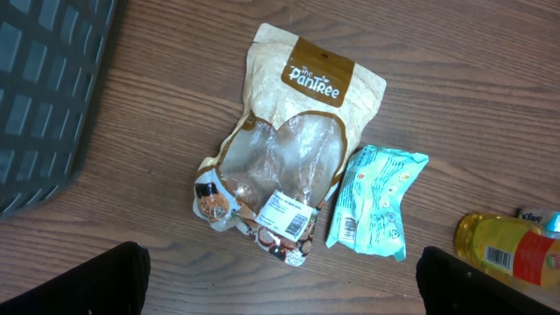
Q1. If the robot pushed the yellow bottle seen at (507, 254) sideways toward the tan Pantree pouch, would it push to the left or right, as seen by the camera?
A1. left

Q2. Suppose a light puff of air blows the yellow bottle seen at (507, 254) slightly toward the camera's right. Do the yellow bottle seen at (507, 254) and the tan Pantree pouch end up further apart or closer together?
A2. further apart

